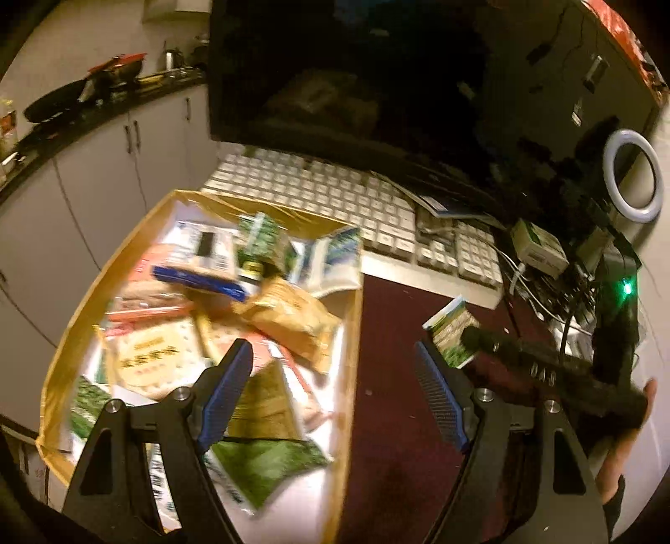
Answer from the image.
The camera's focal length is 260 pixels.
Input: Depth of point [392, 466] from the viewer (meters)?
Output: Approx. 0.159 meters.
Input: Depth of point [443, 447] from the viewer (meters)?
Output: Approx. 0.172 meters.
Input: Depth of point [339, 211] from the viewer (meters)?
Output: Approx. 0.304 meters.
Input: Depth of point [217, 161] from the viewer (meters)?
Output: Approx. 1.439 meters.
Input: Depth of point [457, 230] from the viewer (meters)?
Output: Approx. 0.329 meters.
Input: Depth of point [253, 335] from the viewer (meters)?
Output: Approx. 0.186 meters.
